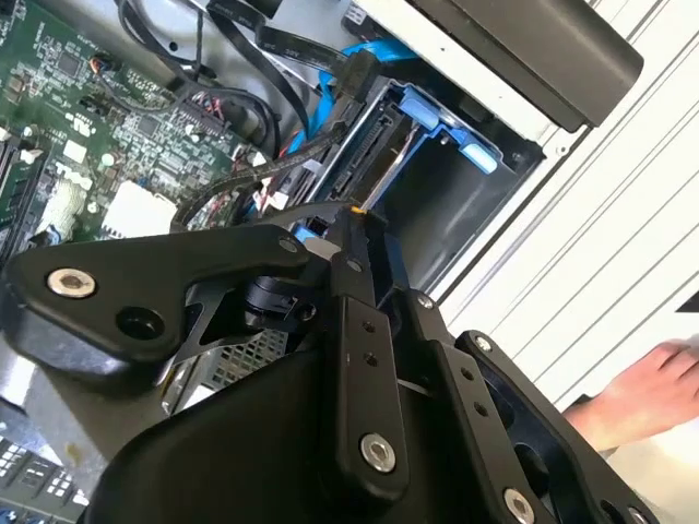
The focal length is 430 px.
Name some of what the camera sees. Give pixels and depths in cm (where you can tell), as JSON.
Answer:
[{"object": "disk", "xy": [378, 152], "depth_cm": 19.0}, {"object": "blue cable", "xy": [324, 104]}]

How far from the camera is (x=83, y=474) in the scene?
62 mm

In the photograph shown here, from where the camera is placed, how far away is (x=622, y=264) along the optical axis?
1.204 ft

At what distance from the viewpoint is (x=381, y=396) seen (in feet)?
0.25

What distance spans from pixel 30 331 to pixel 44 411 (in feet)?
0.04

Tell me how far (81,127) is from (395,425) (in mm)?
325

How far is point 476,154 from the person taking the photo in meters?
0.18

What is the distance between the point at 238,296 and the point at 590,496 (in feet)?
0.28

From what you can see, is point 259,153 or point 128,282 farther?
point 259,153

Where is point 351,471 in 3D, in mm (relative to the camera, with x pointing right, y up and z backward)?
(0, -30, -61)

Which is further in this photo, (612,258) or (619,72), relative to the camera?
(612,258)

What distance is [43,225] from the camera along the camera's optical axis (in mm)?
330

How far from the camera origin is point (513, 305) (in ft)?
1.26

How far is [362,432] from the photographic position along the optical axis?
0.222 ft

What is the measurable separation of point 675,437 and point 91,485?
2.646 ft

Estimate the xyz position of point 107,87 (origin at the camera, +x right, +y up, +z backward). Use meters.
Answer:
(-0.160, 0.115, -0.285)

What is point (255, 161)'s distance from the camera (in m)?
0.32

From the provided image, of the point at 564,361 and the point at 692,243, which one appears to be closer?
the point at 692,243
